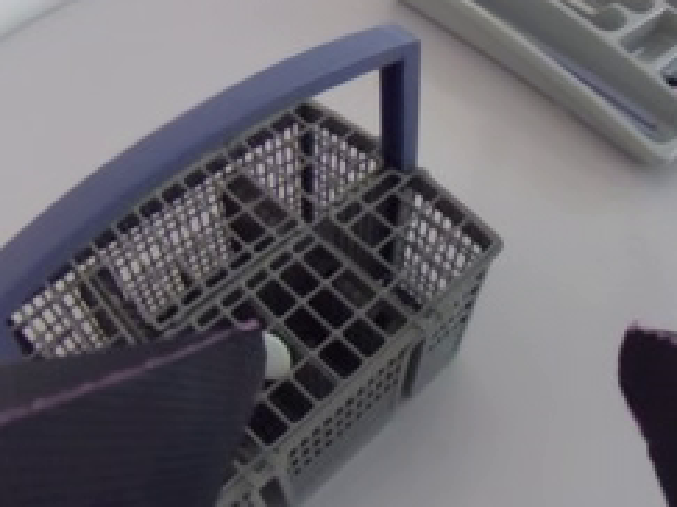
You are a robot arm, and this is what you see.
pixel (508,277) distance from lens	0.43 m.
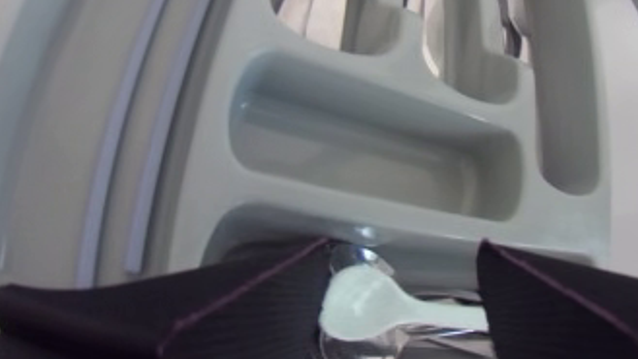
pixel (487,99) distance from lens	0.19 m.
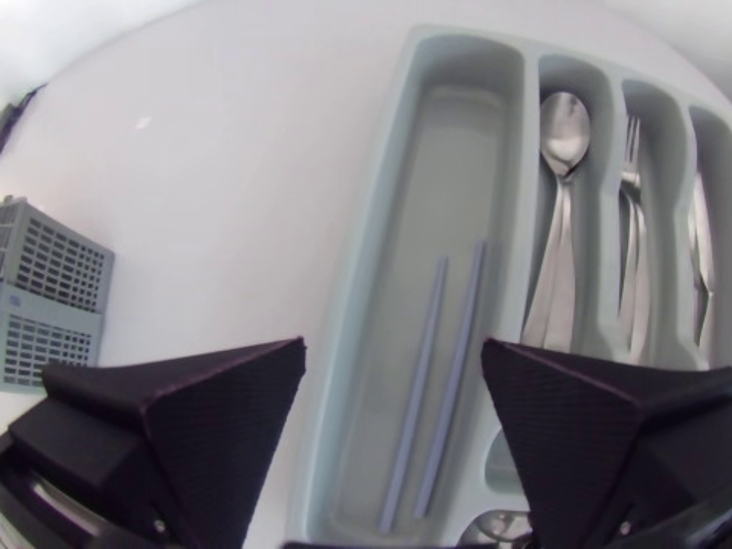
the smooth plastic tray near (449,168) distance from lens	0.23 m.
